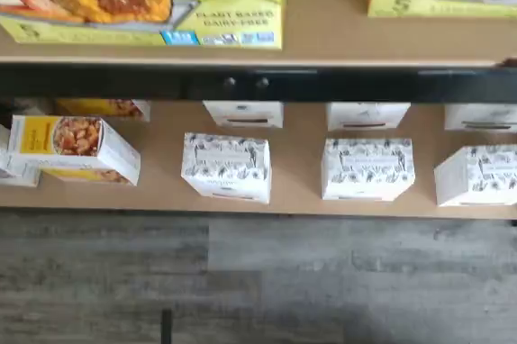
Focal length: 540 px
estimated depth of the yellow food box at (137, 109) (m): 0.936
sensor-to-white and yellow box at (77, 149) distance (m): 0.782
